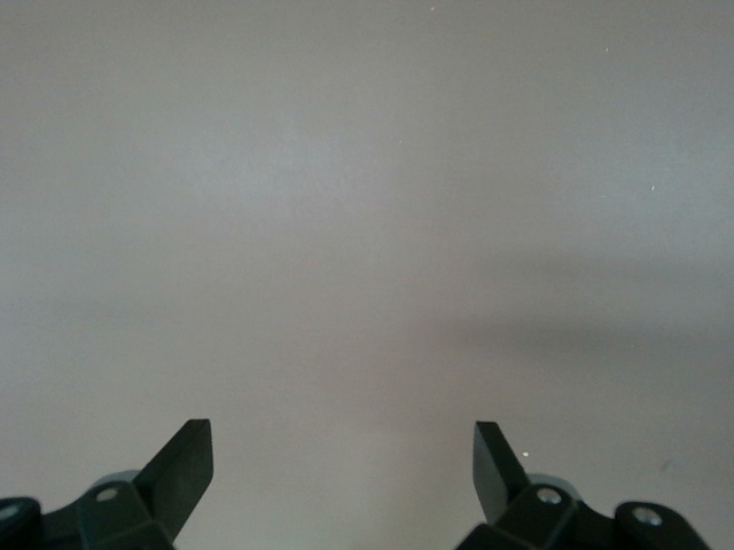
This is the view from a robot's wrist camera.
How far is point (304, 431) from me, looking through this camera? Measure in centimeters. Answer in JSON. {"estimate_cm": 65.9}
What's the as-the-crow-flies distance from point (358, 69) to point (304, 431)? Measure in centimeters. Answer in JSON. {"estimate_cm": 51.3}
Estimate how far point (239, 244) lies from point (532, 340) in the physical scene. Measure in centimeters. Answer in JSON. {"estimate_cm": 42.7}
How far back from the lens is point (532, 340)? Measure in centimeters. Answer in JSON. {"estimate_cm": 60.2}
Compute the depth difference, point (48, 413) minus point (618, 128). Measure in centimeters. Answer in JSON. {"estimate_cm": 15.4}
